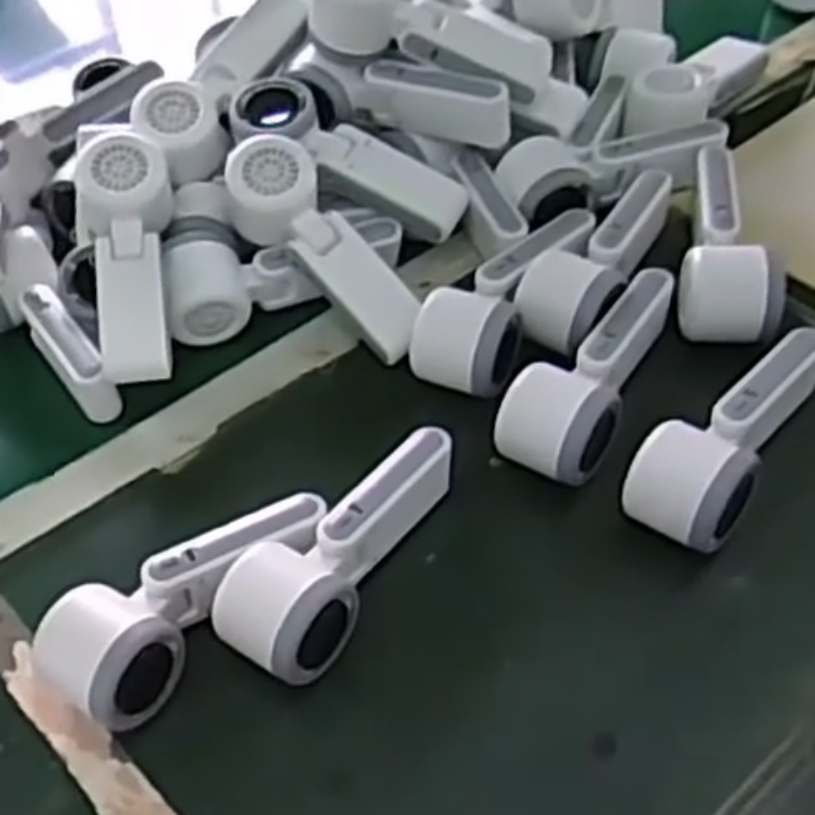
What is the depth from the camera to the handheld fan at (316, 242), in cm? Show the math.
Edges: (239, 143), (399, 361)
True size across the line of sight ≈ 17.4 cm
Size in pixels = √((399 − 239)² + (361 − 143)²) = 270 px
Focal length ≈ 1110 px
Depth = focal length × true size / size in pixels = 1110 × 17.4 / 270 = 71.5 cm
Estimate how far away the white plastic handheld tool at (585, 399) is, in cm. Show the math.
Edges: (654, 267), (553, 481)
True size across the line of sight ≈ 13.8 cm
Size in pixels = √((654 − 553)² + (481 − 267)²) = 237 px
Depth = focal length × true size / size in pixels = 1110 × 13.8 / 237 = 64.6 cm
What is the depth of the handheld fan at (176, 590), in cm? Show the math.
Edges: (312, 493), (101, 726)
True size across the line of sight ≈ 16.3 cm
Size in pixels = √((312 − 101)² + (726 − 493)²) = 314 px
Depth = focal length × true size / size in pixels = 1110 × 16.3 / 314 = 57.6 cm
